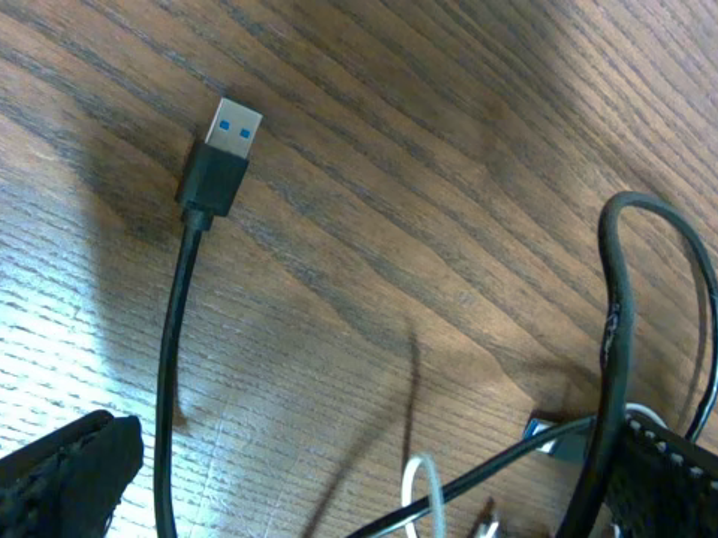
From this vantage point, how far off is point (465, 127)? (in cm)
Depth: 16.0 cm.
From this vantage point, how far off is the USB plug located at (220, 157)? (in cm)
Depth: 13.0 cm.
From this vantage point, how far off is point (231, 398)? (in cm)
Depth: 15.2 cm.
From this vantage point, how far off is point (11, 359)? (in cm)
Depth: 13.1 cm.
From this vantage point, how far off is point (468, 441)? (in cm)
Depth: 18.4 cm.
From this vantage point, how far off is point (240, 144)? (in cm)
Depth: 13.7 cm.
